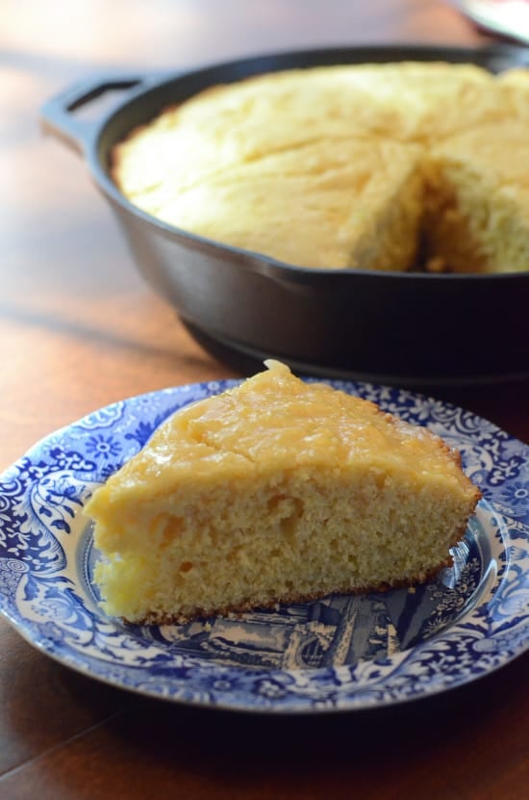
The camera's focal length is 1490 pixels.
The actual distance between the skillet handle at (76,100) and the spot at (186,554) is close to 339 mm.
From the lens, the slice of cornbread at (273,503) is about 466 mm away.
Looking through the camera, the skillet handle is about 733 mm away.
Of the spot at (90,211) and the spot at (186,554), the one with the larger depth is the spot at (90,211).
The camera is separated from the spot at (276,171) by 654 mm.
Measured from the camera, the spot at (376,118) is 724 mm away.
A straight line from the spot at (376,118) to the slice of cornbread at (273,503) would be 313 mm long.
